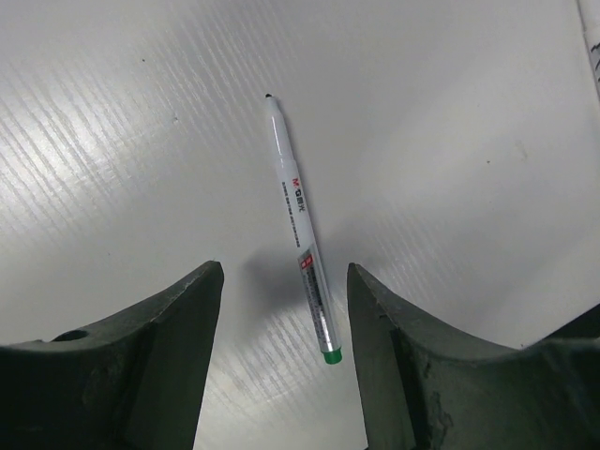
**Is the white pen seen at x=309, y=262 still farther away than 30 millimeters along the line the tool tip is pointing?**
no

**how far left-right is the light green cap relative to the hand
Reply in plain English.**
The sideways correction needed to align the end effector with the light green cap is 15 millimeters to the right.

